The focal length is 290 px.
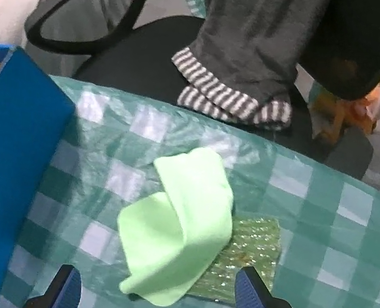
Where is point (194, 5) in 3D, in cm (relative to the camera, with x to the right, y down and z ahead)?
(3.8, -72.0, 126.1)

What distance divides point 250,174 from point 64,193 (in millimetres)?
175

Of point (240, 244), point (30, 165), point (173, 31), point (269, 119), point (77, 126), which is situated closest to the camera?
point (240, 244)

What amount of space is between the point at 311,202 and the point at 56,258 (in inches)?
9.47

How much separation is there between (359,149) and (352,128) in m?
0.032

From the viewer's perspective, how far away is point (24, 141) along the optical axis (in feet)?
0.739

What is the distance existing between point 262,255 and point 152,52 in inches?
19.21

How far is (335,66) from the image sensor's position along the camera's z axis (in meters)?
0.392

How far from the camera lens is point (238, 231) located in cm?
22.2

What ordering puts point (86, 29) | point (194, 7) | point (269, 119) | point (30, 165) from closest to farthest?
point (30, 165), point (269, 119), point (86, 29), point (194, 7)

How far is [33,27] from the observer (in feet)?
1.499

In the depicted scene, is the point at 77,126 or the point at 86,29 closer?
the point at 77,126

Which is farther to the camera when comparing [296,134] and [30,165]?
[296,134]

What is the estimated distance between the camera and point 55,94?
24.8 cm

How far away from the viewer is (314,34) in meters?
0.404

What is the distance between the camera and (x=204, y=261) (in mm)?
207

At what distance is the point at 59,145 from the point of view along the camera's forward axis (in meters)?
0.276

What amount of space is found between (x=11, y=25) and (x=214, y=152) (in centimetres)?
87.5

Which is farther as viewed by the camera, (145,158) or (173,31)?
(173,31)

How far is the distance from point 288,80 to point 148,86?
0.863ft

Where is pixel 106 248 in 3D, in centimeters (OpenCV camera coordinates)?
(-7.4, 8.3, 23.7)

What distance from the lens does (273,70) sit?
1.579ft

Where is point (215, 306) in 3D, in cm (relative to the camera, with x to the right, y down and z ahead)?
(2.4, 12.5, 21.5)
